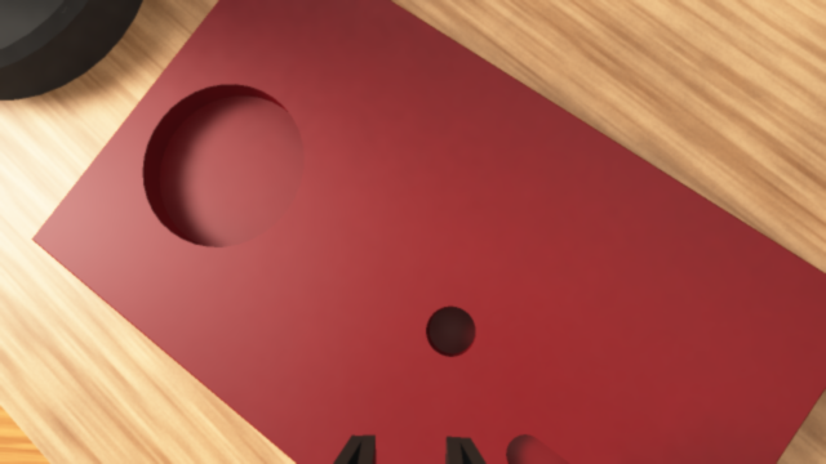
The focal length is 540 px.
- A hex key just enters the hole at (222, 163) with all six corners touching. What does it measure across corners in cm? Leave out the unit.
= 4.3
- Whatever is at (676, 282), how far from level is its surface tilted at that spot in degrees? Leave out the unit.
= 0
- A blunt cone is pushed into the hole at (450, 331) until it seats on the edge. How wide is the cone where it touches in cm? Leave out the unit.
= 1.2
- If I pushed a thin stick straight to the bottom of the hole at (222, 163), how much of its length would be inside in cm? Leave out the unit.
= 0.8
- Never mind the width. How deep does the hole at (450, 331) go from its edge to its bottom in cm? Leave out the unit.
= 1.1
